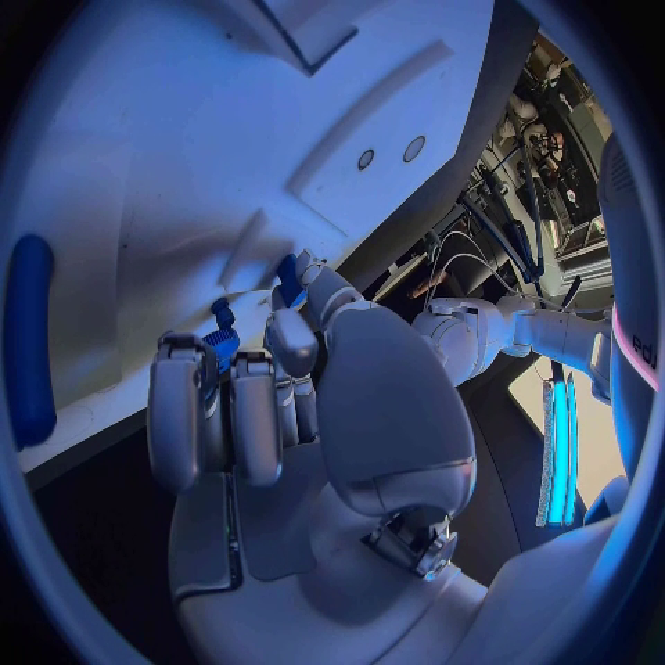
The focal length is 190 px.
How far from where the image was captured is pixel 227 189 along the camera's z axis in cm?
6.3

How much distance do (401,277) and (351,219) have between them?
1.52 m

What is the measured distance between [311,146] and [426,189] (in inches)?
8.68

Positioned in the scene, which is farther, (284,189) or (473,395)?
(473,395)

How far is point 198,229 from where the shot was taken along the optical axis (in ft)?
0.22

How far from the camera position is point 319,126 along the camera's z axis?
0.215ft

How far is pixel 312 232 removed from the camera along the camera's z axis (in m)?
0.13

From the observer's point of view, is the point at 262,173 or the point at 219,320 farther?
the point at 219,320

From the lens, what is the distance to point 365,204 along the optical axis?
138 mm

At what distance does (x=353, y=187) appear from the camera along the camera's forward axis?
4.30 inches

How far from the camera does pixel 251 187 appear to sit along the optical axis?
0.07 metres

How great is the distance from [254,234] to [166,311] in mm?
64

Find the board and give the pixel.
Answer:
(165, 168)

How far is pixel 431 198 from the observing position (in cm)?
26.1

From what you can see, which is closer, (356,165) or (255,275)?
(356,165)

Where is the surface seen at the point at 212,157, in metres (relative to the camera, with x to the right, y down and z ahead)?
(-0.042, -0.051, 0.049)

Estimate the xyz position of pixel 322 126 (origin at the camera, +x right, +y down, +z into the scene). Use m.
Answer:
(-0.003, -0.076, 0.066)

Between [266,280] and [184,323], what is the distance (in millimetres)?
66
